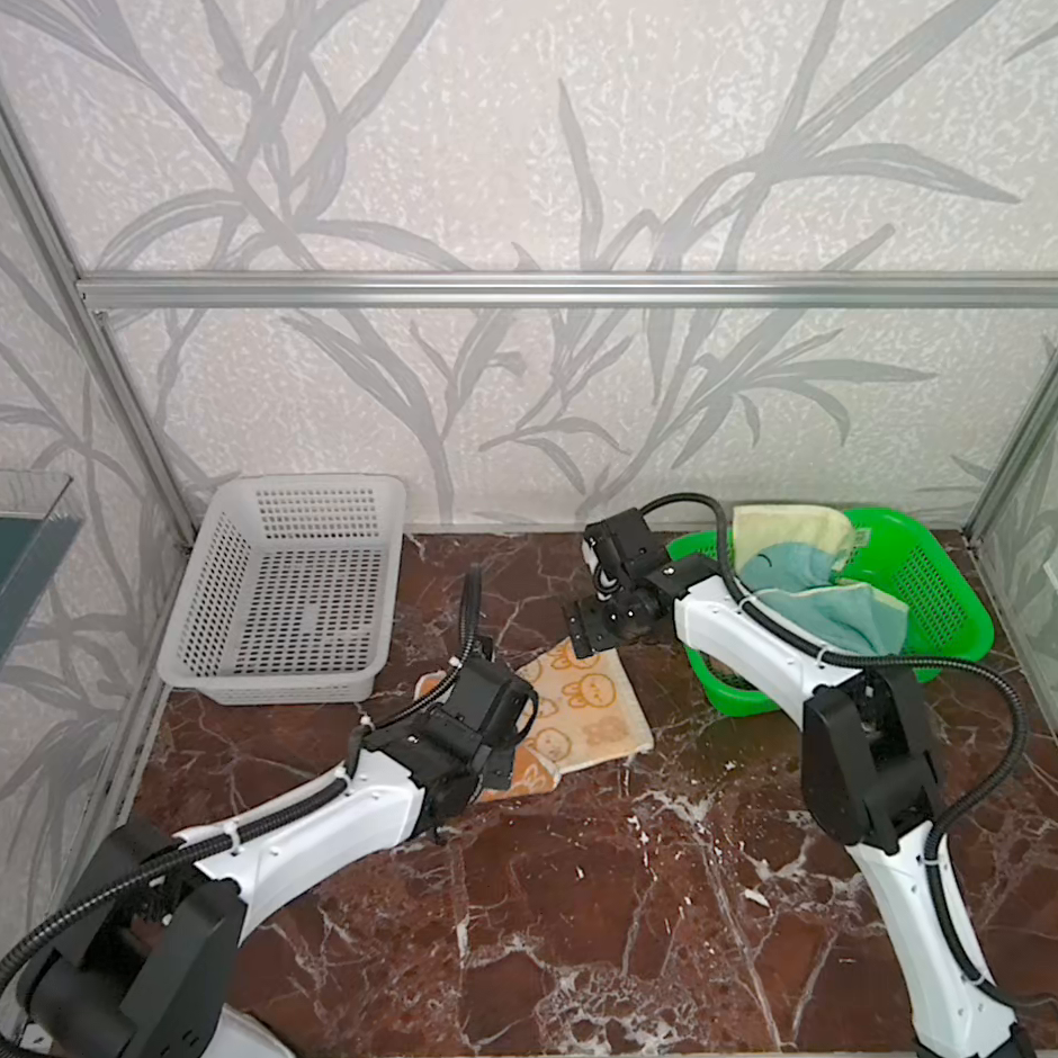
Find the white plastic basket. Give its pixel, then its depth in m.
(290, 597), 1.156 m
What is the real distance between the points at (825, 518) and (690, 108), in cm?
53.1
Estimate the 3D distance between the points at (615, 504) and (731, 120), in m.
0.537
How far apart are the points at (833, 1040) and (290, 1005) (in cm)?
53.5
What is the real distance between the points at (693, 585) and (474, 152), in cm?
51.8
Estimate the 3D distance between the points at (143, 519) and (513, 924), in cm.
76.3
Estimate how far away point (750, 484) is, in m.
1.244
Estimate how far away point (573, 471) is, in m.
1.210
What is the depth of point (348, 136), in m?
0.860
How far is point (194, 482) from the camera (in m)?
1.202
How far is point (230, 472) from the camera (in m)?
1.196
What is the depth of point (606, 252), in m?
0.962
